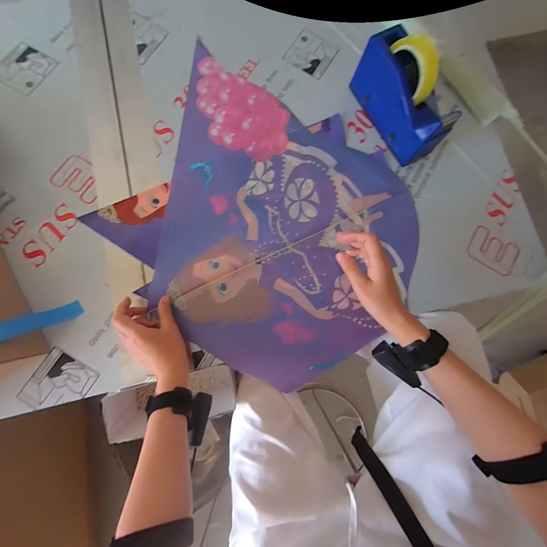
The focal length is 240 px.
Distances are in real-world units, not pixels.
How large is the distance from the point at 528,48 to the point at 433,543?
1.975 metres

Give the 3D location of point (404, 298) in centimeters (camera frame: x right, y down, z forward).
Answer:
(23.8, 4.5, 43.7)

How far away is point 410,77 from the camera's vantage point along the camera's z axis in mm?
404

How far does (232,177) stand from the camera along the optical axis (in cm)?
45.5

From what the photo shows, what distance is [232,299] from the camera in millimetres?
419

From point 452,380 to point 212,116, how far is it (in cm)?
59.4

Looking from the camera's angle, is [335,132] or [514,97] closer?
[335,132]

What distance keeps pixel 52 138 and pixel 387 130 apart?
2.072ft

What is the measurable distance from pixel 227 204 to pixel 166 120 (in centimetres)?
20.9

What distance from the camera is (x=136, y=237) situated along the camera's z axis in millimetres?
428

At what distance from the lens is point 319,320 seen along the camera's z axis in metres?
0.419

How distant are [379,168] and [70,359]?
655 mm

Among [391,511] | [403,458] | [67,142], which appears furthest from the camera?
[67,142]

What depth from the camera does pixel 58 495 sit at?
0.623 meters

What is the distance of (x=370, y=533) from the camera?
1.056 feet

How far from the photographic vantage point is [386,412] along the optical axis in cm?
41.7

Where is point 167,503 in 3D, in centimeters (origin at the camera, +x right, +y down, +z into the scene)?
(-11.5, 24.9, 26.0)

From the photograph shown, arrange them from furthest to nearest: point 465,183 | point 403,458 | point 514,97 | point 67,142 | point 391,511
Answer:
point 514,97 → point 465,183 → point 67,142 → point 403,458 → point 391,511

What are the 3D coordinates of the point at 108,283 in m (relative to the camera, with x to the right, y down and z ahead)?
(-0.284, 0.016, 0.414)

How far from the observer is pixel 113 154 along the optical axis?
0.450 m

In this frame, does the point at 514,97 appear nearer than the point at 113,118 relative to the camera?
No

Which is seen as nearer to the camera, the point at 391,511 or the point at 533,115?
the point at 391,511

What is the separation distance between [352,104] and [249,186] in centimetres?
28.1
